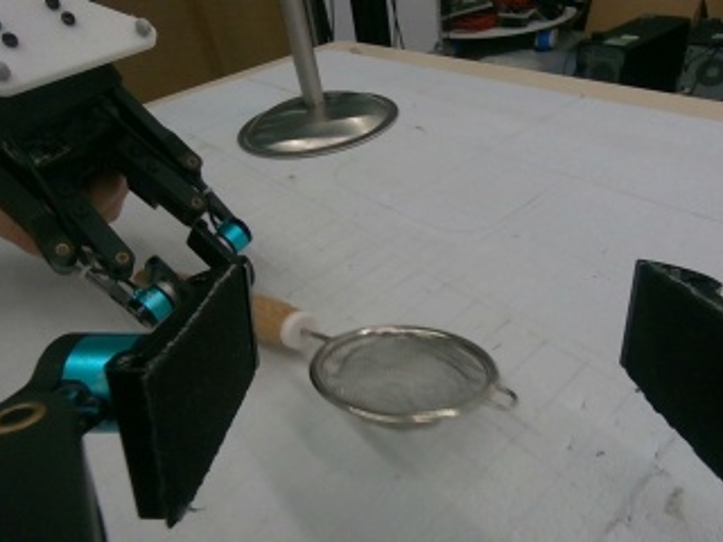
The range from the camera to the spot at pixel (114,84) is 0.230 meters.
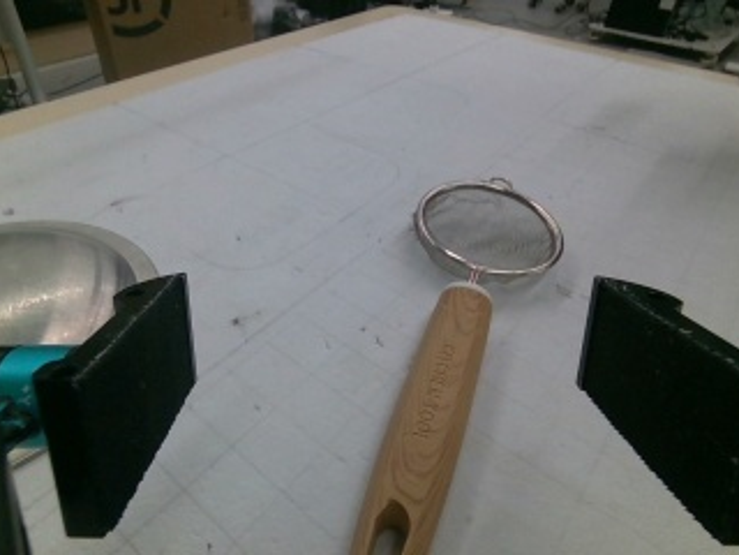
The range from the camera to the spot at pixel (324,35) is 0.542 meters.
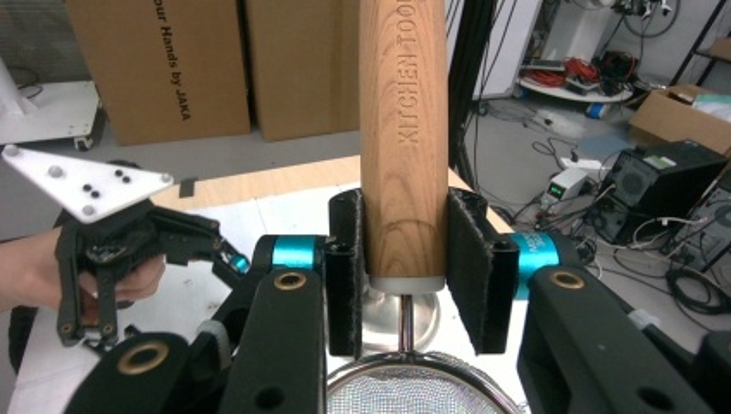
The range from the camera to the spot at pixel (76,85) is 2.086 meters.
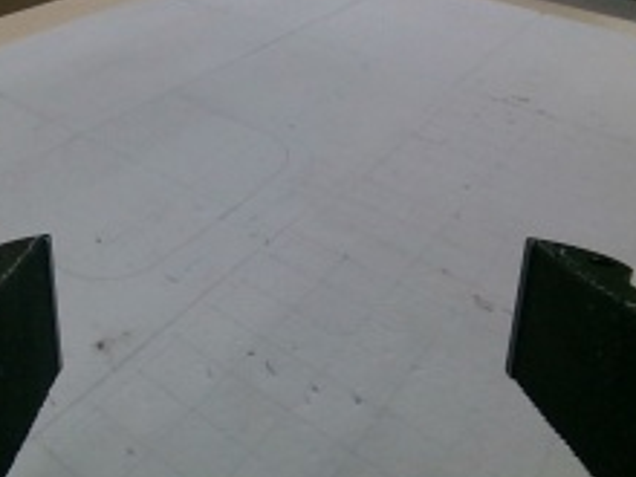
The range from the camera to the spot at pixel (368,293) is 0.254 meters.
